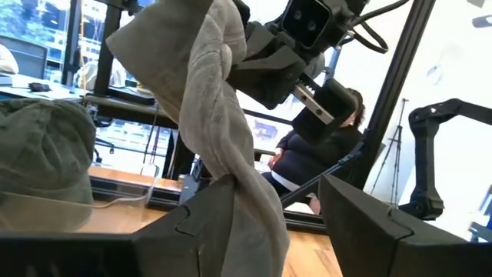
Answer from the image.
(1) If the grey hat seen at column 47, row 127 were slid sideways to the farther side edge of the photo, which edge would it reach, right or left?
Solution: right
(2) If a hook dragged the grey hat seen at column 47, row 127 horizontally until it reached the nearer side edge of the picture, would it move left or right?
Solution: left
